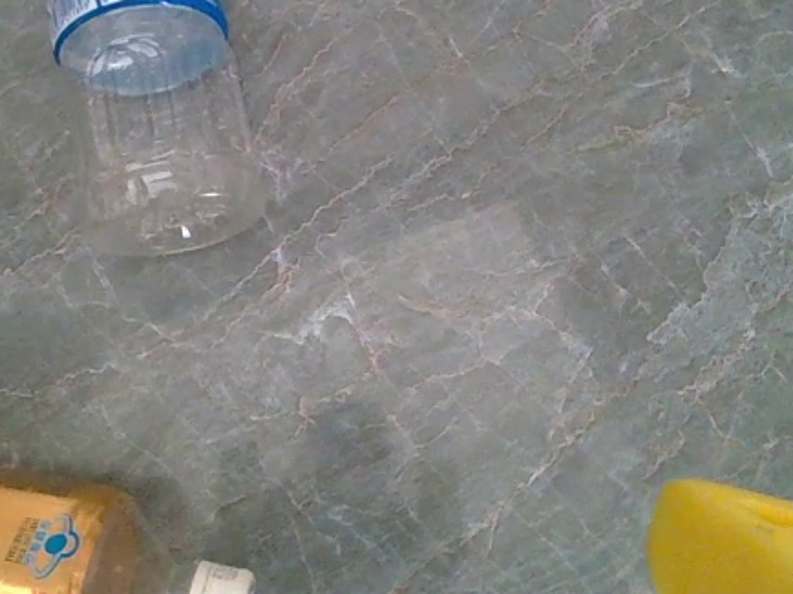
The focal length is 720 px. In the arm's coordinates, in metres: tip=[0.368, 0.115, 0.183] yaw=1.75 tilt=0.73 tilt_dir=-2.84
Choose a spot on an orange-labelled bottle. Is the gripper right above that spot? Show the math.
Orange-labelled bottle: at (13, 571)
Where the gripper would land: (347, 470)
Error right in the picture ≈ -0.089 m
Error up in the picture ≈ -0.025 m
Picture right, in the arm's axes = (cos(yaw), sin(yaw)) = (cos(1.75), sin(1.75)) = (-0.178, 0.984)
Picture up, in the arm's axes = (-sin(yaw), cos(yaw)) = (-0.984, -0.178)
Move = error right × picture right + error up × picture up = -0.089 × (-0.178, 0.984) + (-0.025) × (-0.984, -0.178) = (0.040, -0.083) m
New position = tip + move = (0.368, 0.115) + (0.040, -0.083) = (0.408, 0.032) m
Distance to move = √(0.040² + (-0.083)²) = 0.092 m
Lined up (within 0.02 m)? 0.092 ≥ 0.02, so no
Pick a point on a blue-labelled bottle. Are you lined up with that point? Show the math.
Blue-labelled bottle: at (150, 86)
Where the gripper would land: (347, 470)
Error right in the picture ≈ -0.058 m
Error up in the picture ≈ 0.120 m
Picture right, in the arm's axes = (cos(yaw), sin(yaw)) = (cos(1.75), sin(1.75)) = (-0.178, 0.984)
Picture up, in the arm's axes = (-sin(yaw), cos(yaw)) = (-0.984, -0.178)
Move = error right × picture right + error up × picture up = -0.058 × (-0.178, 0.984) + 0.120 × (-0.984, -0.178) = (-0.108, -0.078) m
New position = tip + move = (0.368, 0.115) + (-0.108, -0.078) = (0.260, 0.037) m
Distance to move = √((-0.108)² + (-0.078)²) = 0.133 m
Lined up (within 0.02 m)? 0.133 ≥ 0.02, so no
